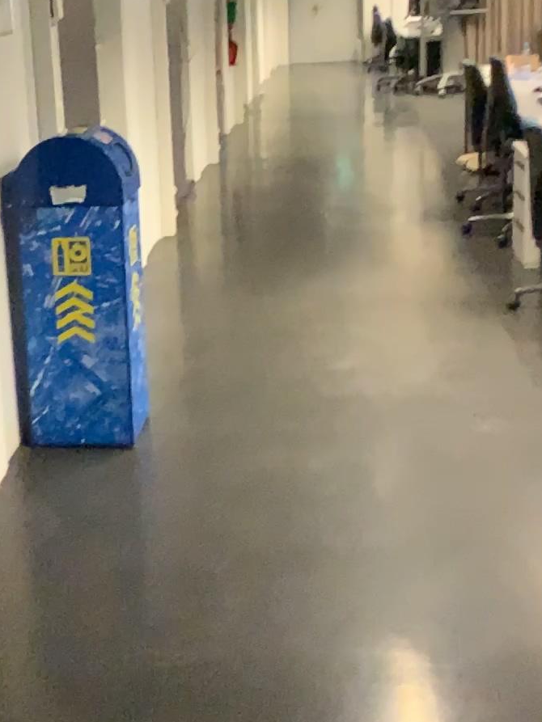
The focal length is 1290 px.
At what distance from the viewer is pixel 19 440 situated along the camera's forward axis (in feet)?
14.6

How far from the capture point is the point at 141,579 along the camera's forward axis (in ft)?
11.4

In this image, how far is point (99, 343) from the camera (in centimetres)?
436

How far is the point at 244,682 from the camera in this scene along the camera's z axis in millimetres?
2971

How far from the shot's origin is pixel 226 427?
4.56 m

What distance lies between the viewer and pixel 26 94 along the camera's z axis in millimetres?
4566

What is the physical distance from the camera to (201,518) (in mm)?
3839

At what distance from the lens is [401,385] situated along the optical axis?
4.97 meters

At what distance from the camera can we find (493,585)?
11.1ft
